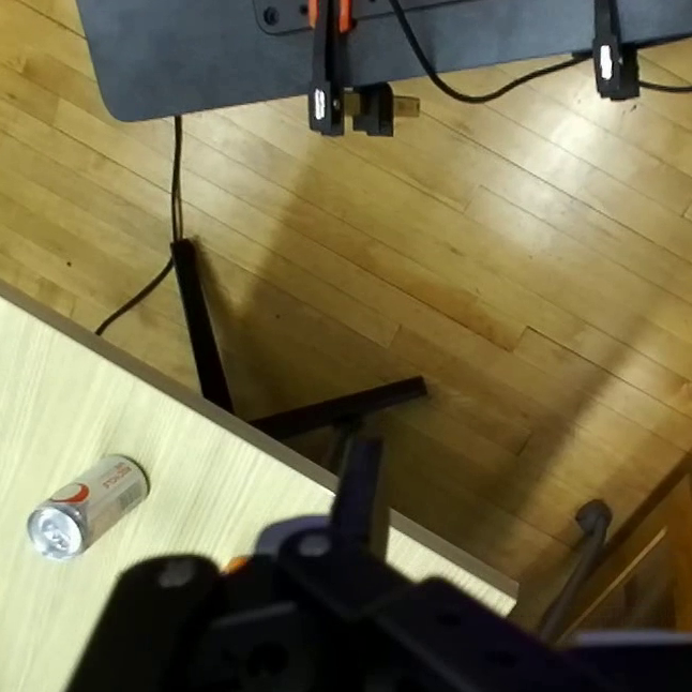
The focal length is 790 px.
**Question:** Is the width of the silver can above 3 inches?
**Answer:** No.

